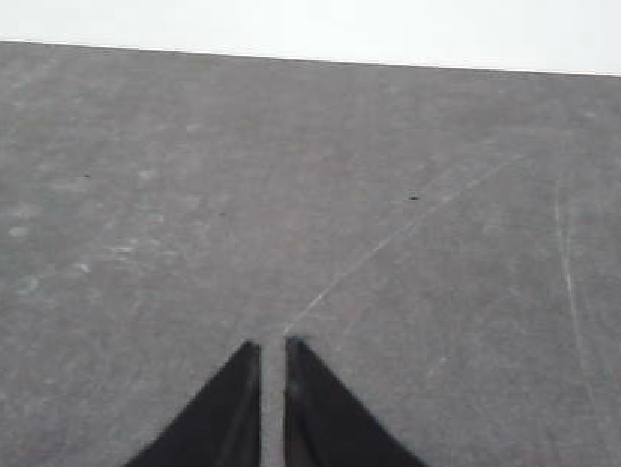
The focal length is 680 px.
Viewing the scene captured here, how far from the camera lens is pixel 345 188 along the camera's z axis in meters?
0.476

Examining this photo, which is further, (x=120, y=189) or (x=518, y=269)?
(x=120, y=189)

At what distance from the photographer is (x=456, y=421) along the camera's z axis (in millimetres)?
301

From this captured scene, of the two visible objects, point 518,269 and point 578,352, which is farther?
point 518,269

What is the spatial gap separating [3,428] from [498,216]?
32.0 cm

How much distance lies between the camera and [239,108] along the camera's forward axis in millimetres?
588

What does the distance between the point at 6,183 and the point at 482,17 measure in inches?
19.37

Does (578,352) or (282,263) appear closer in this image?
(578,352)

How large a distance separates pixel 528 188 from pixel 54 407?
1.155 ft

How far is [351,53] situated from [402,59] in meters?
0.055

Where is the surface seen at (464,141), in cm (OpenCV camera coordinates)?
(12.5, -7.5, 55.7)

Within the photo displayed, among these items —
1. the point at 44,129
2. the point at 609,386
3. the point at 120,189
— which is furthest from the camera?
the point at 44,129

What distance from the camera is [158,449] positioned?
0.282 feet

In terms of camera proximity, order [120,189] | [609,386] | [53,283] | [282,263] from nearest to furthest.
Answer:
[609,386]
[53,283]
[282,263]
[120,189]

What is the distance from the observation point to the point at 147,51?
0.711 meters

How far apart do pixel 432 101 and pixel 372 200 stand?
210 millimetres

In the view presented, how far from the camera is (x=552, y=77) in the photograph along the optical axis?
2.360 feet

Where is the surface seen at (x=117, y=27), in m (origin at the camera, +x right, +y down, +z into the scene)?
(-0.205, -0.219, 0.704)

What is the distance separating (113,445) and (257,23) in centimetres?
52.5

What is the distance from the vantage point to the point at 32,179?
455 millimetres

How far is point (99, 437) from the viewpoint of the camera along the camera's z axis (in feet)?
0.907

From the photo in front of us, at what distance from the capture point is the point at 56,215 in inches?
16.41

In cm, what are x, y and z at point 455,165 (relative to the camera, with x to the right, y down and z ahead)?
(10.9, -5.1, 51.9)
